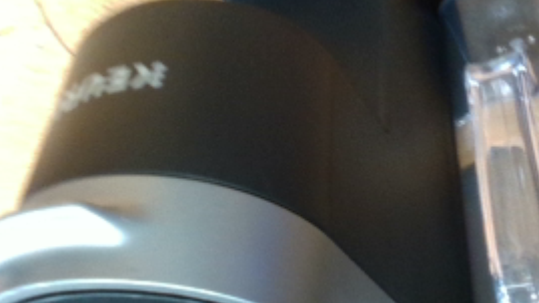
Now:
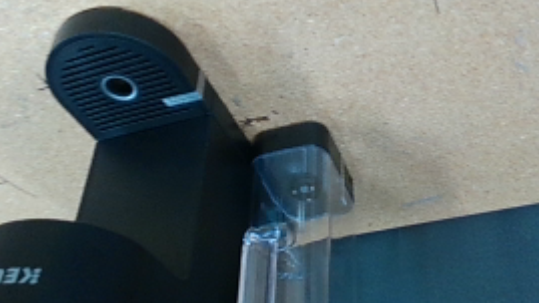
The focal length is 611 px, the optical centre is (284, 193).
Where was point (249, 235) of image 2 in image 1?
[473, 74]
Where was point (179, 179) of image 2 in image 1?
[349, 9]
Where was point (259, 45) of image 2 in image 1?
out of view
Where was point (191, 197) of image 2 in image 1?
[372, 26]
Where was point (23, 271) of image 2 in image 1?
[134, 71]
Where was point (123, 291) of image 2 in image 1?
[305, 111]
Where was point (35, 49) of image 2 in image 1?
out of view
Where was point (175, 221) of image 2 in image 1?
[352, 61]
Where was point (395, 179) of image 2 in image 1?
out of view
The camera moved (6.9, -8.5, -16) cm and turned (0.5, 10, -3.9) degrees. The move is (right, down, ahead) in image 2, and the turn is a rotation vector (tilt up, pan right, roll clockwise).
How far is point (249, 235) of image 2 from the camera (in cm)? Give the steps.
In image 1: (473, 74)
Lens distortion: small
With the camera's turn undone = (473, 74) rotated by (-0.5, -10, 3.9) degrees = (368, 93)
Shift in y = 93 - 235 = -142 px
Pixels from centre = 93 - 193 = -100 px
Depth = (focal length * move down - pixels from centre * move ahead) / shift = (611 * (-8.5) - (-100) * (-16)) / (-142) = (-5193.5 - 1600) / (-142) = -6793.5 / (-142) = 47.8 cm
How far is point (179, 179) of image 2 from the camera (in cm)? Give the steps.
In image 1: (349, 9)
Lens distortion: small
With the camera's turn undone = (349, 9) rotated by (-0.5, -10, 3.9) degrees = (254, 17)
Shift in y = 17 - 179 = -162 px
Pixels from centre = 17 - 193 = -176 px
Depth = (focal length * move down - pixels from centre * move ahead) / shift = (611 * (-8.5) - (-176) * (-16)) / (-162) = (-5193.5 - 2816) / (-162) = -8009.5 / (-162) = 49.4 cm
